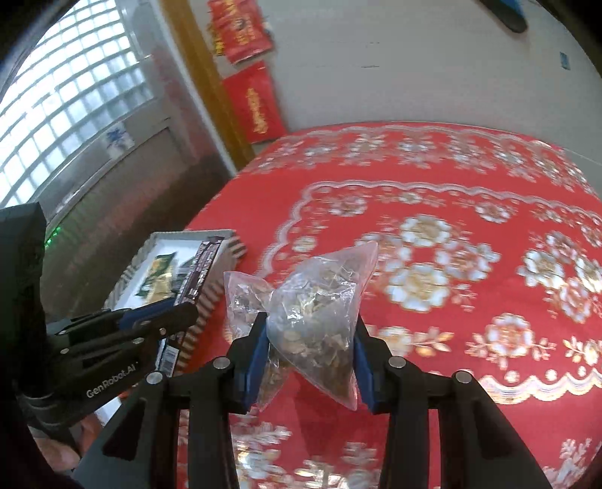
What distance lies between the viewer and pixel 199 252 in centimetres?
19.7

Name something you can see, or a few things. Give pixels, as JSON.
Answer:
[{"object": "clear bag", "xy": [312, 320]}]

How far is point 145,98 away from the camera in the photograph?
0.400 metres

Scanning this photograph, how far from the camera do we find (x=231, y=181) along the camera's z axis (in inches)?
19.42

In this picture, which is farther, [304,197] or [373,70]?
[373,70]

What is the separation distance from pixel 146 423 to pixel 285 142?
0.639 meters

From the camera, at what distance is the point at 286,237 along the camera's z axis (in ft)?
0.981

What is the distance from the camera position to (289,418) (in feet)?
0.507

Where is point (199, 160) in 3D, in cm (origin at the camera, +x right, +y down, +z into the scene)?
(-34.0, -31.4, 62.9)

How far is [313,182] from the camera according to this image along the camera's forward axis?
37.4cm

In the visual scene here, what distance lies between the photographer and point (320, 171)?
1.296 feet

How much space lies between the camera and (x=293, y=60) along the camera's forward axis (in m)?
0.454

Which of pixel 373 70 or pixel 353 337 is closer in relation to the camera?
pixel 353 337

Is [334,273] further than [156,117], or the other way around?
[156,117]

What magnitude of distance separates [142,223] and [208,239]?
1.503ft

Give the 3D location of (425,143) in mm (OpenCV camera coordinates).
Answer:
(236, -230, 376)

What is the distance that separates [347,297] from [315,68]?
62.8 cm

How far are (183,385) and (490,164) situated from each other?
0.478m
